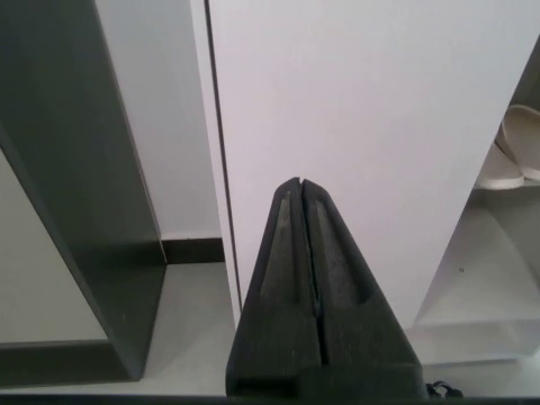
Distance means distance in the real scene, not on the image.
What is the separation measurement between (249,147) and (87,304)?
0.979 ft

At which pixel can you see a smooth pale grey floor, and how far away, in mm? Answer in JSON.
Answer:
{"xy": [188, 304], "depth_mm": 705}

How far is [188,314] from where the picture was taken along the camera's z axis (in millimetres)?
692

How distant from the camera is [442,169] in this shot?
33.9 cm

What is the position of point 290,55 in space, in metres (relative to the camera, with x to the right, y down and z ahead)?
(0.014, -0.106, 0.269)

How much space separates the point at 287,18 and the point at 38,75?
250 millimetres

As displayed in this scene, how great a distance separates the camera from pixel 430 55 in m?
0.273

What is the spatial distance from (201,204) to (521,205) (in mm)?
538

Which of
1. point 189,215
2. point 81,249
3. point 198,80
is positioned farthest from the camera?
point 189,215

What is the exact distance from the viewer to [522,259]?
0.595 metres

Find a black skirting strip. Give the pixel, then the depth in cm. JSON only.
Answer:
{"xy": [191, 244], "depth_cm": 75.3}

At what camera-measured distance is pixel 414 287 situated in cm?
45.1

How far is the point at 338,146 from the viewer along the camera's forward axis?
0.320m

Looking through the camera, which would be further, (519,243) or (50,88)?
(519,243)

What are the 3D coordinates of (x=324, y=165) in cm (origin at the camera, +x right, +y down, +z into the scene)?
(4.8, -3.2, 33.3)

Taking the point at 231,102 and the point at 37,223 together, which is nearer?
the point at 231,102

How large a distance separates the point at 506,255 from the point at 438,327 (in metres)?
0.166

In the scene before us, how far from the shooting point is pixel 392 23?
257 millimetres

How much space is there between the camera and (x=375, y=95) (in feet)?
0.953
